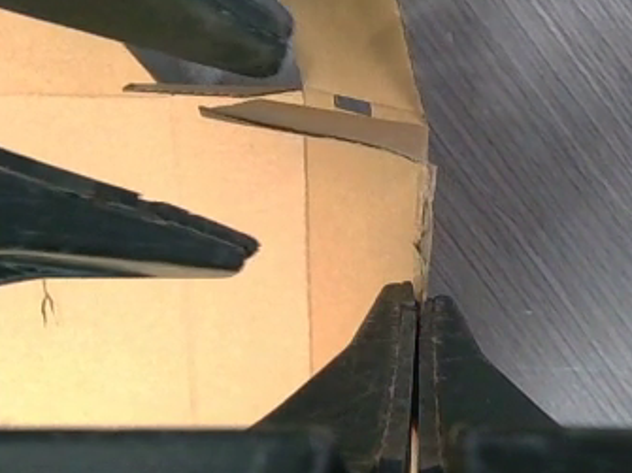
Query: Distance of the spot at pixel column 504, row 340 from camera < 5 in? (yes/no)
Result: no
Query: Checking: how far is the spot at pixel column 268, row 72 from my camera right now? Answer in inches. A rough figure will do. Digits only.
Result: 5
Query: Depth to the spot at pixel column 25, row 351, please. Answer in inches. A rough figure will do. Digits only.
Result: 13
